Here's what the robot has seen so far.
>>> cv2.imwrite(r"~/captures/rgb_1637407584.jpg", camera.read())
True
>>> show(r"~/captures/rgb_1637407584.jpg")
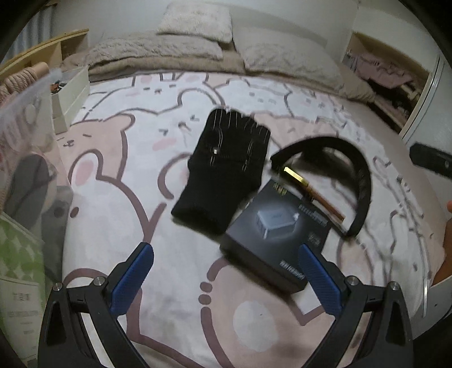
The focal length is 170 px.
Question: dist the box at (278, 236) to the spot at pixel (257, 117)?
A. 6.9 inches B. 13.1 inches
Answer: B

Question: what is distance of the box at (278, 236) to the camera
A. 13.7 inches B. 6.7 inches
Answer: B

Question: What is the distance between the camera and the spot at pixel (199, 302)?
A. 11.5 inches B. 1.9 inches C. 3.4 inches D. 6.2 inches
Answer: D

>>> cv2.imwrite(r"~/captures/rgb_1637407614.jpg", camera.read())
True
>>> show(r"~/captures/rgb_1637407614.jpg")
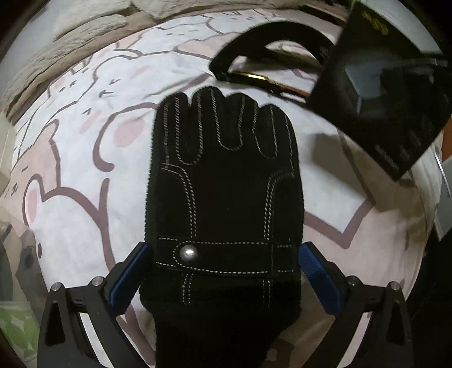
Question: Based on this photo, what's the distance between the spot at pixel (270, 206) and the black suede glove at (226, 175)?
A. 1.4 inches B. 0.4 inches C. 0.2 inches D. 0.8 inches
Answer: A

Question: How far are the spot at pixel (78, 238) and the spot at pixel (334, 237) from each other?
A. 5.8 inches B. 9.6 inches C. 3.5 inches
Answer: B

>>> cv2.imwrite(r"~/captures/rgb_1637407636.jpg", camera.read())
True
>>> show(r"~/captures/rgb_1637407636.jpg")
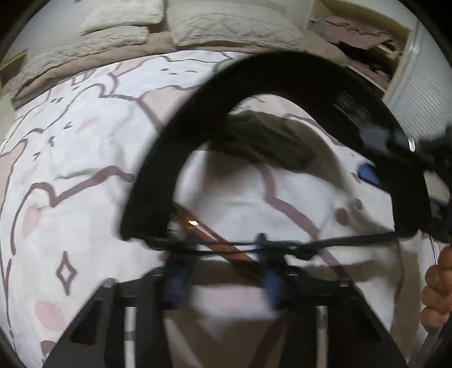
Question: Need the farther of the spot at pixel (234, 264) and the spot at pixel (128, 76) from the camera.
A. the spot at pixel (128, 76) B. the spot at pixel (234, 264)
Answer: A

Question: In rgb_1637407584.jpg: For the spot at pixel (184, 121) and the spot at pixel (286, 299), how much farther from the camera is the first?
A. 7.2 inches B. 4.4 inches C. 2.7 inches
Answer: A

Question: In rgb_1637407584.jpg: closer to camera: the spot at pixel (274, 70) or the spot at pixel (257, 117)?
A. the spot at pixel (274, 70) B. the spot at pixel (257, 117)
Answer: B

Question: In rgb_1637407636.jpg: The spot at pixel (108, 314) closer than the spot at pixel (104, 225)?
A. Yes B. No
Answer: A

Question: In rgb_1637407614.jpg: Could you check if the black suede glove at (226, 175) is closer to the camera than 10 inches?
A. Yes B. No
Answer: A

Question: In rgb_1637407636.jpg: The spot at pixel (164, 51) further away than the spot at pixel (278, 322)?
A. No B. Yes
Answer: B

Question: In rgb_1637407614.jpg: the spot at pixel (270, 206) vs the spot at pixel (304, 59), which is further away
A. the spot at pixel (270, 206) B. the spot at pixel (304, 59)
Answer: B

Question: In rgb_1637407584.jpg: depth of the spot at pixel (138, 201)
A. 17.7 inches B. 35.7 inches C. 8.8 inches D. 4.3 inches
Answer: C

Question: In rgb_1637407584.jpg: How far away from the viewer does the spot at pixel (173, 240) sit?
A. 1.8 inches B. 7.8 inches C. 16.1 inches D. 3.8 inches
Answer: B

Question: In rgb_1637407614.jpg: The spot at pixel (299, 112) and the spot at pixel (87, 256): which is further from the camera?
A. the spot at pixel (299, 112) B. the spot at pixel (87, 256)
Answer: A

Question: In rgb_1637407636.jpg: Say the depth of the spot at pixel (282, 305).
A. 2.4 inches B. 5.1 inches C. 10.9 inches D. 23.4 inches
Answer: A

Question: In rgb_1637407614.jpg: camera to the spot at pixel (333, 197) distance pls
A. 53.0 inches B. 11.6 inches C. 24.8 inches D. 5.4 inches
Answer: D

